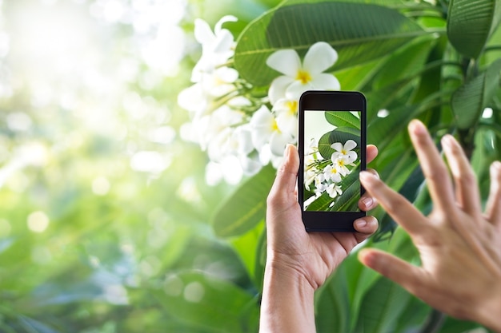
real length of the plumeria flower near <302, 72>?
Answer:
approximately 7.5 cm
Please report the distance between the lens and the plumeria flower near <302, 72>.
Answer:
approximately 95.5 cm
